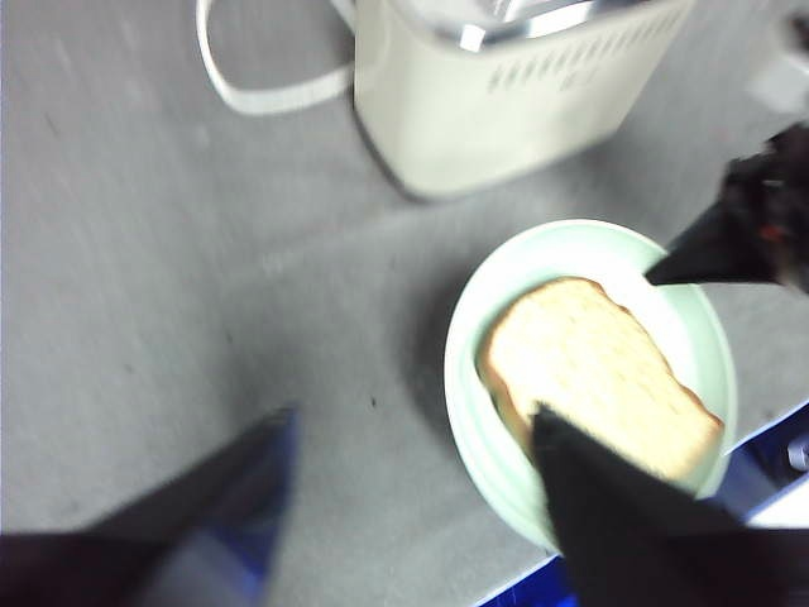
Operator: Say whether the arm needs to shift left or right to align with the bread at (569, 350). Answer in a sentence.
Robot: Measured against the claw, the bread at (569, 350) lies right.
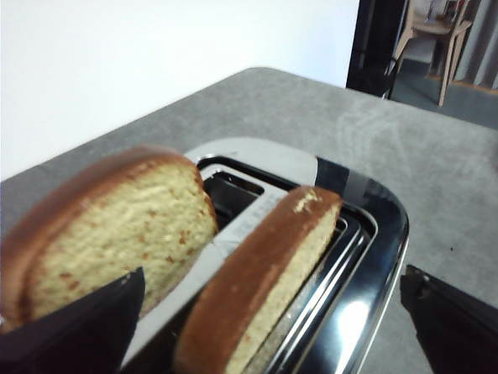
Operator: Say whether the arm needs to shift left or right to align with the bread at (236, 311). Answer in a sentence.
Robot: Measured against the claw, the bread at (236, 311) lies left.
